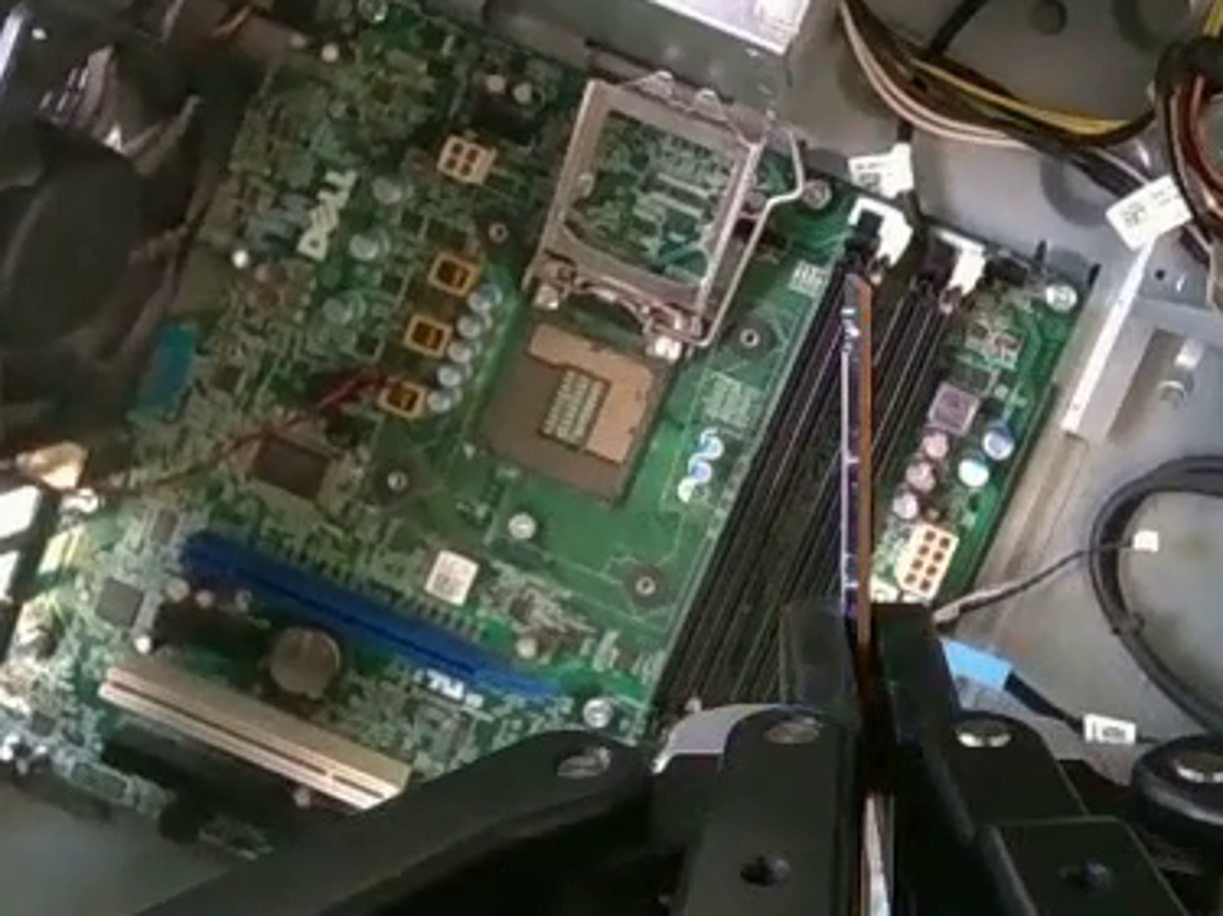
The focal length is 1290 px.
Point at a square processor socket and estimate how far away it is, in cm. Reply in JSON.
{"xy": [575, 405], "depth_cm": 35.4}
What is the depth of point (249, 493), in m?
0.359
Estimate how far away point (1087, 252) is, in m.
0.359
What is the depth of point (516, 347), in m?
0.353
